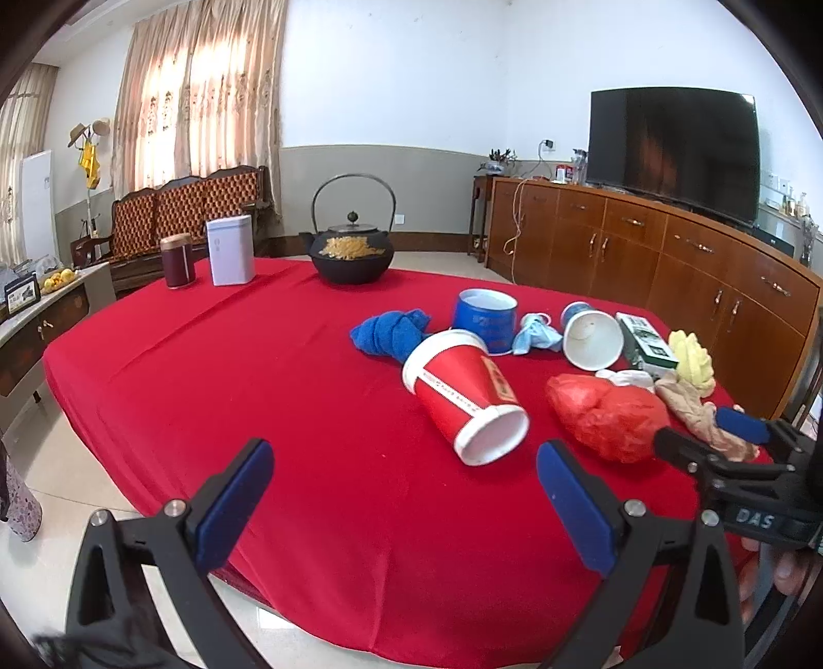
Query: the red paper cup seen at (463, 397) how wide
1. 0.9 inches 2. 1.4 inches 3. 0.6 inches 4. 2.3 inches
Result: 4
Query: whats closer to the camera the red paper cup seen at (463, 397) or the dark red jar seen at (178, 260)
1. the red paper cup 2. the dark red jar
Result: 1
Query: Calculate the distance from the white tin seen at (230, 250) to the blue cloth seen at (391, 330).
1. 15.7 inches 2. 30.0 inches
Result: 1
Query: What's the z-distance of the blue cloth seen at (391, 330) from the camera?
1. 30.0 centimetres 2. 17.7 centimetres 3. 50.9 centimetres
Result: 1
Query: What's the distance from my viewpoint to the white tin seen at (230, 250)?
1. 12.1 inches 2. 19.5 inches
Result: 2
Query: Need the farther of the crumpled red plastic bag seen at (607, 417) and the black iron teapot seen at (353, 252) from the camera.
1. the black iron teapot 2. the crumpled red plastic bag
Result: 1
